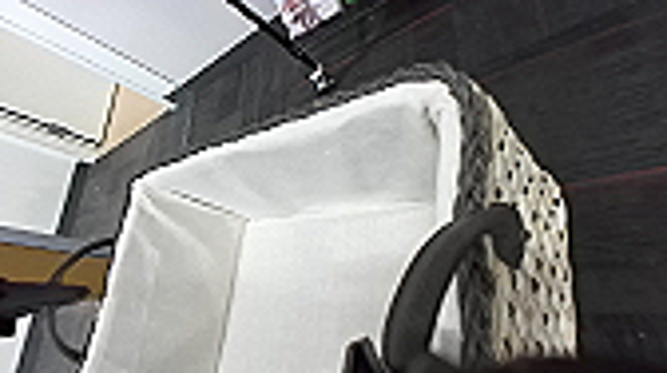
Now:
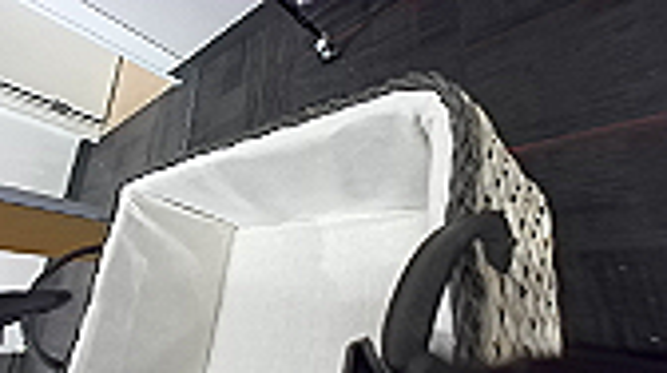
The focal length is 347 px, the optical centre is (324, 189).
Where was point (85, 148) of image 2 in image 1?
[81, 172]
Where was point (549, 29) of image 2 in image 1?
[553, 68]
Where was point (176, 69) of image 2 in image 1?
[172, 93]
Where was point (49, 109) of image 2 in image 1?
[47, 132]
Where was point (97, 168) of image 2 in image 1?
[93, 192]
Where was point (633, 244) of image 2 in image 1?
[653, 308]
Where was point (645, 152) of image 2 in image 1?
[661, 206]
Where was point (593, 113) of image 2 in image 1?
[603, 160]
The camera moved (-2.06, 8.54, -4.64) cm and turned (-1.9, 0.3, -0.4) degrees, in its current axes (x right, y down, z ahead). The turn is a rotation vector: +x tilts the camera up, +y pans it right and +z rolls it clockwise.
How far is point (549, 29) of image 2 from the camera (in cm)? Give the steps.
In image 1: (553, 68)
Lens distortion: small
Corrected for the turn = (553, 68) rotated by (1.9, -0.3, 0.4) degrees = (554, 57)
Disparity in y = 57 - 29 = 28 px
Pixels from centre = 57 - 189 = -132 px
Depth = (focal length * move down - pixels from centre * move ahead) / disparity = (347 * 8.54 - (-132) * (-4.64)) / 28 = (2963.38 - 612.48) / 28 = 2350.9 / 28 = 84.0 cm
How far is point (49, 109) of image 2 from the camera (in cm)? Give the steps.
In image 1: (47, 132)
Lens distortion: small
Corrected for the turn = (47, 132) rotated by (1.9, -0.3, 0.4) degrees = (43, 118)
Disparity in y = 118 - 109 = 9 px, too small to triangulate
Depth ~ 271.8 cm
